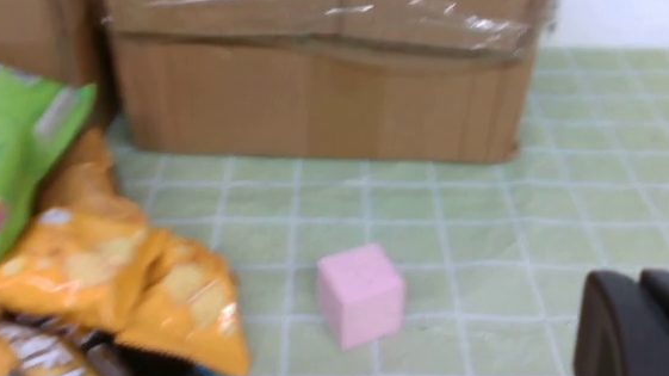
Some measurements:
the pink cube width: 5 cm
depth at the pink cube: 37 cm
